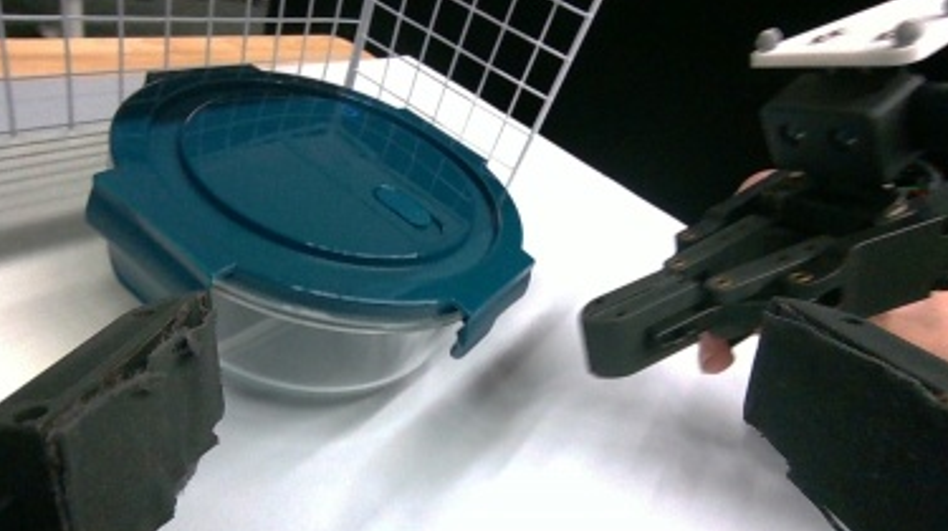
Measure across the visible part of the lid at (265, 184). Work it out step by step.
True size ≈ 15.4 cm
Edge pixels: (112, 143), (527, 256)
Size in pixels = sqrt((527 - 112)^2 + (256 - 143)^2) = 430 px
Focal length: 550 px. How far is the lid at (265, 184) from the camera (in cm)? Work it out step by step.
Depth = focal length * true size / size in pixels = 550 * 15.4 / 430 = 19.7 cm
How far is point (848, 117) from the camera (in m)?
0.17
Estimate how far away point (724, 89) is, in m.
0.67
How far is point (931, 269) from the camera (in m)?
0.18
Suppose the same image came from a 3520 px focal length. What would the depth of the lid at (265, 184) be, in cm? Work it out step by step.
Depth = focal length * true size / size in pixels = 3520 * 15.4 / 430 = 126.1 cm
